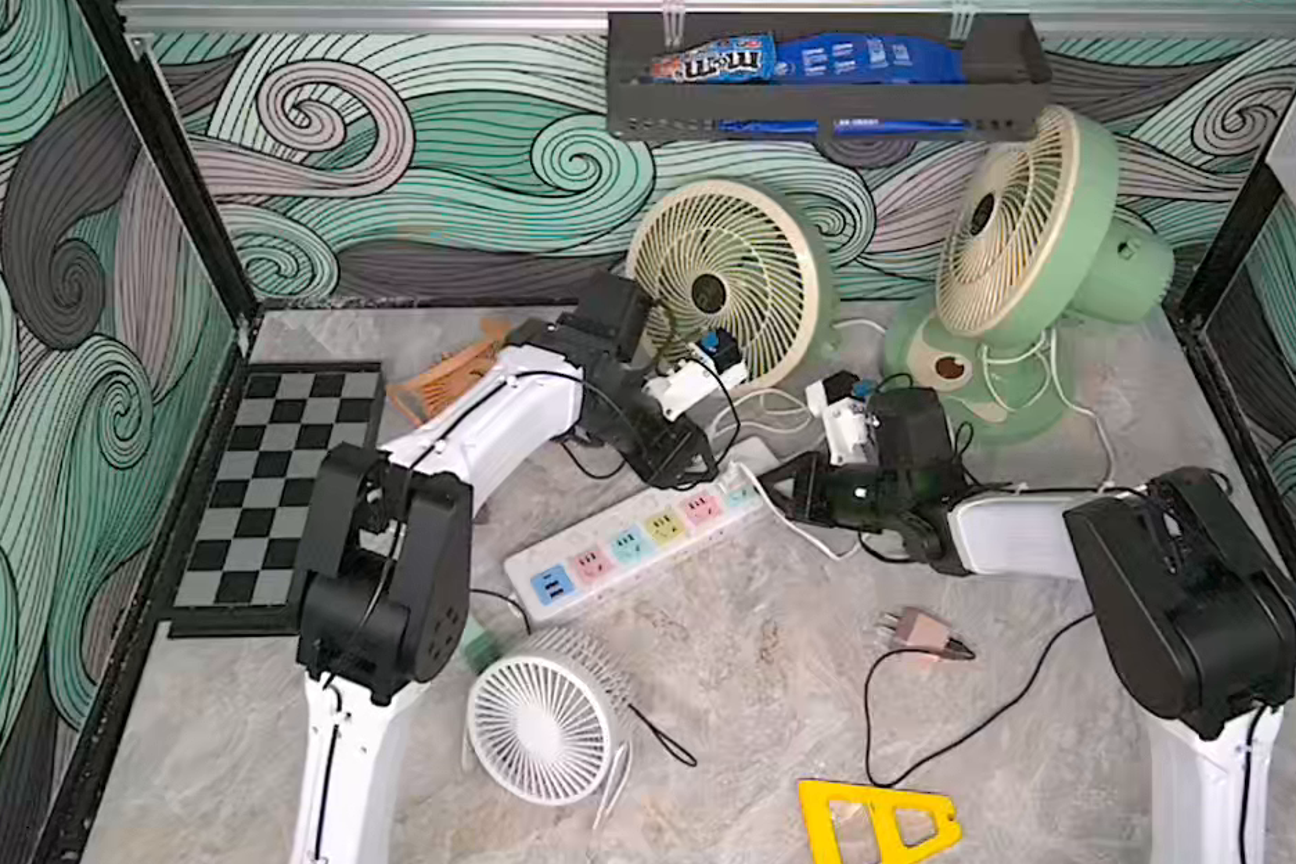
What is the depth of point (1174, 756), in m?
0.59
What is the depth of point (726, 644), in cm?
94.7
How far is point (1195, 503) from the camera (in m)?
0.59
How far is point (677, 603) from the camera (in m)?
0.98
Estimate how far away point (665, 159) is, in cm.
112.7
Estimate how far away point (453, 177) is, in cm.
114.2
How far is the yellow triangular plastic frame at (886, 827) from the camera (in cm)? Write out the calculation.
Real span ≈ 12.8 cm
Edge pixels: (811, 843), (962, 811)
Apparent span = √((962 − 811)² + (843 − 811)²) = 154 px
Focal length ≈ 1010 px
Depth = focal length × real span ÷ apparent span = 1010 × 12.8 ÷ 154 = 83.9 cm
